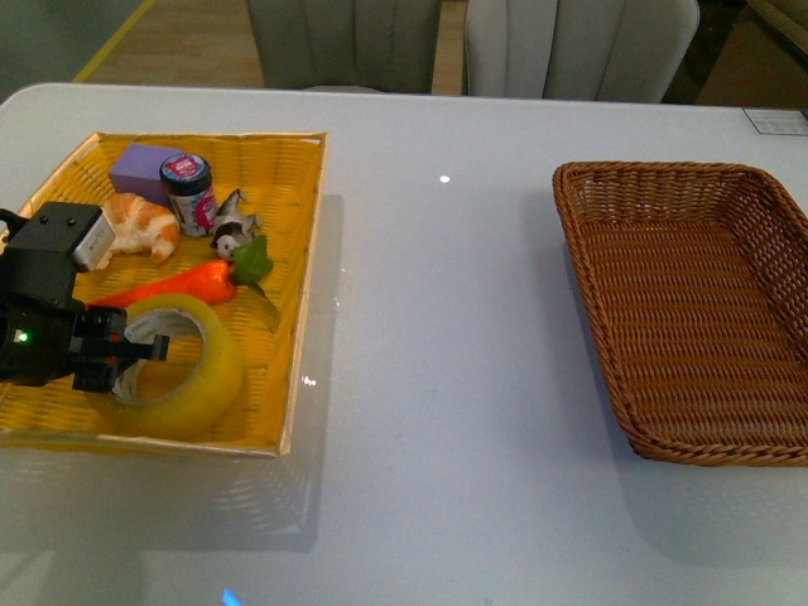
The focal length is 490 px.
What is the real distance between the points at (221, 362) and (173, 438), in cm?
6.8
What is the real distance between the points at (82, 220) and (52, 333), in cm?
8.1
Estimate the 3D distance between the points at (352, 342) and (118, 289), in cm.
24.2
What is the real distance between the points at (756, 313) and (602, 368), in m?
0.23
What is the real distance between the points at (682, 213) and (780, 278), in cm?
12.3
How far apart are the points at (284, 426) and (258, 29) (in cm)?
125.9
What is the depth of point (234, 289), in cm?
49.2
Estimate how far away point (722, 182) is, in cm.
57.0
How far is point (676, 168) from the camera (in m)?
0.56
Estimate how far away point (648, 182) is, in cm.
56.9
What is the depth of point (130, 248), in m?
0.53
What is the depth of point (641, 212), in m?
0.58
